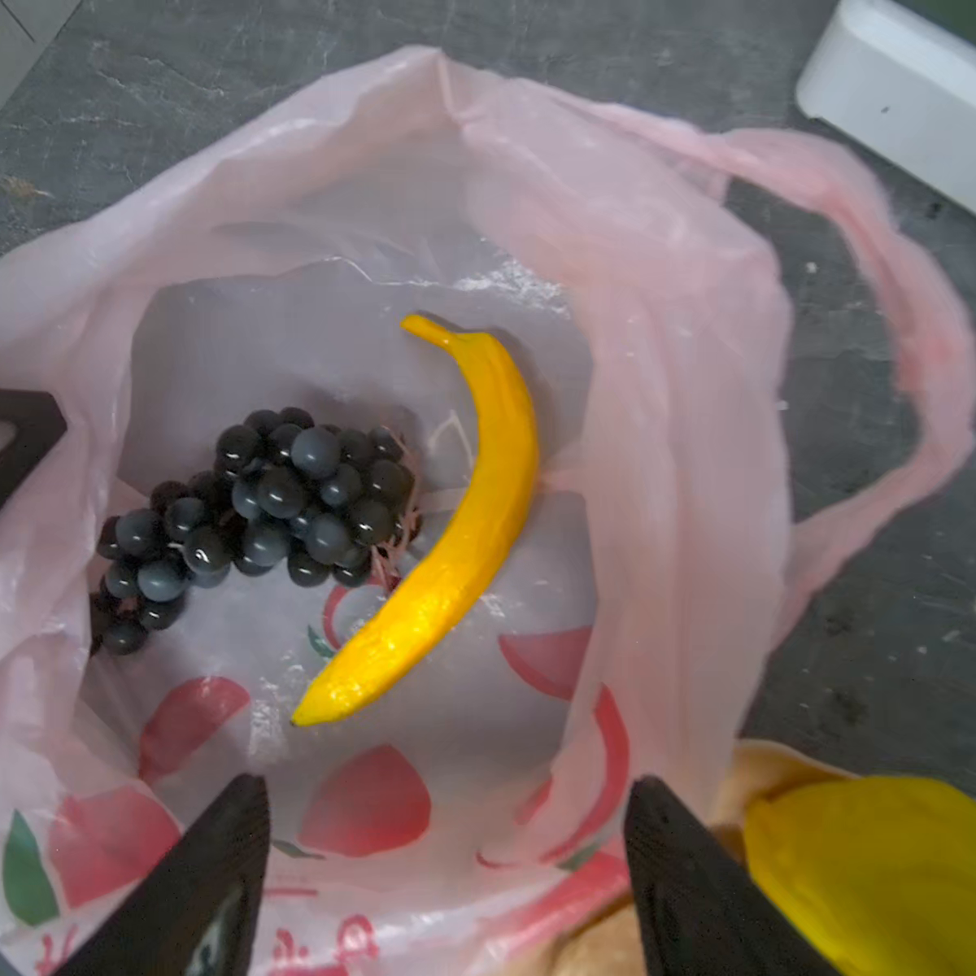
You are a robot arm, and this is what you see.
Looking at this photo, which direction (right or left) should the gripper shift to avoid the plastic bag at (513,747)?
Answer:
left
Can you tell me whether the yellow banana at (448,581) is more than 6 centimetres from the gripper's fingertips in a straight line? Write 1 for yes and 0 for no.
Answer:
1
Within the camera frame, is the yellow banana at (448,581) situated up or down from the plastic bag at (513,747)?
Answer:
up
